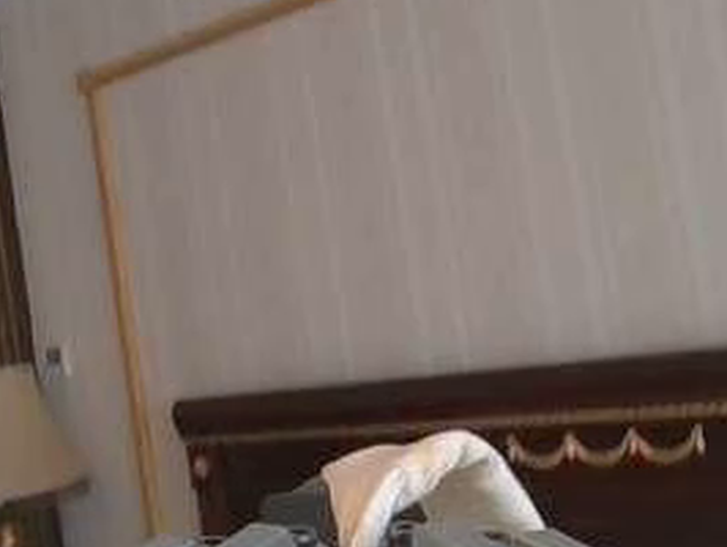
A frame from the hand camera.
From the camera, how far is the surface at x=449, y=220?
about 202 centimeters

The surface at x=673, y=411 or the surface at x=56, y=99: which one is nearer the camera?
the surface at x=673, y=411

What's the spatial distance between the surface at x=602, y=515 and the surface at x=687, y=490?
about 15 centimeters

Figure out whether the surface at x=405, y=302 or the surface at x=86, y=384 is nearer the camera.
the surface at x=405, y=302

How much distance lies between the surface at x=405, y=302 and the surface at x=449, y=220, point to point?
about 18 centimeters

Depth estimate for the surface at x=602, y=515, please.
about 183 centimeters

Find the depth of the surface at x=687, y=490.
about 175 centimeters

